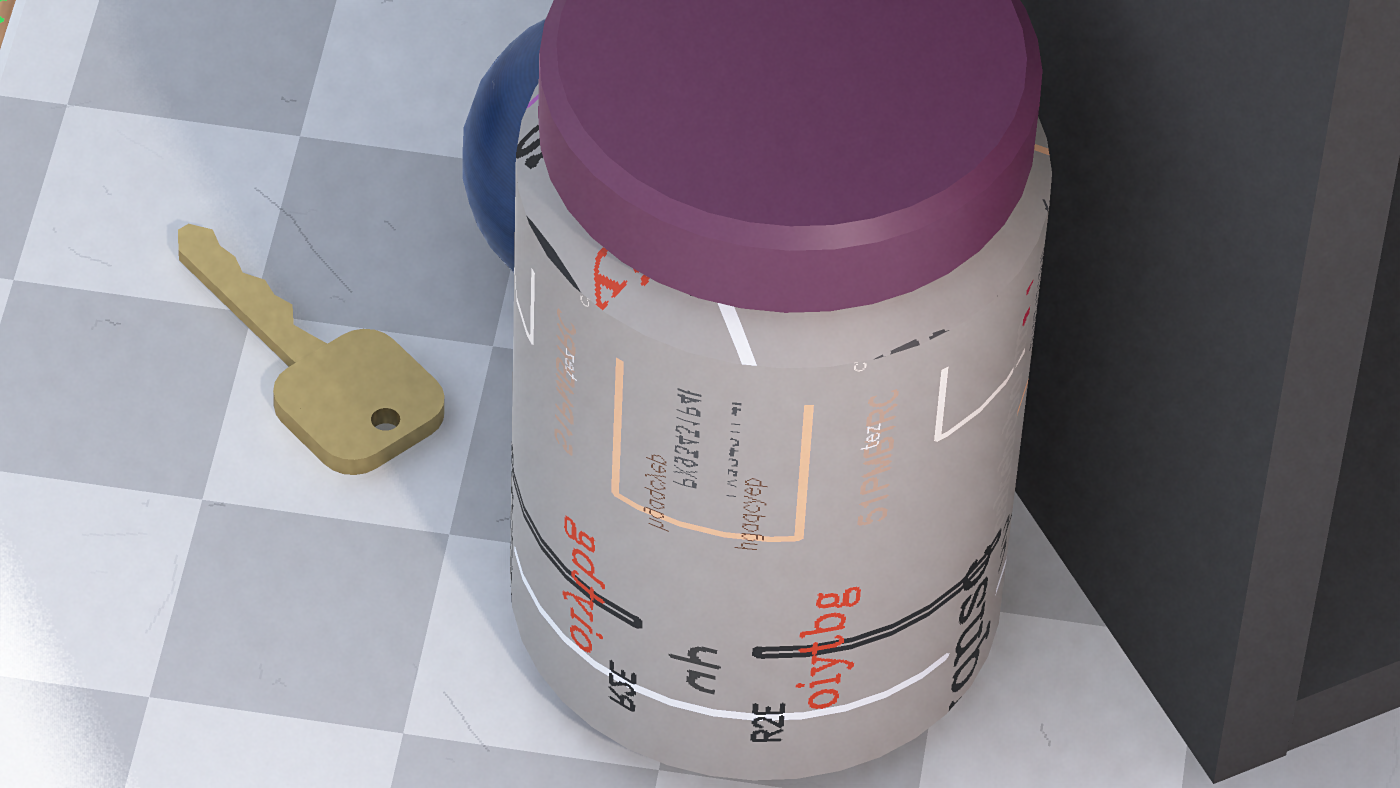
1. what is distance of the key near column 324, row 375 to the camera
[centimeters] Just the number.
78
2. Depth reading at the jar near column 771, row 367 (centimeters)? Just the number.
68
3. Work out how far pixel column 1267, row 341 is from the jar near column 771, row 367. [centimeters] Just the number.
6
4. In this image, which is closer: pixel column 1267, row 341 or pixel column 41, row 207?
pixel column 1267, row 341
5. i need the depth for pixel column 648, row 134
[centimeters] Just the number.
67
6. Pick the farther one: pixel column 913, row 233 or pixel column 244, row 171.
pixel column 244, row 171
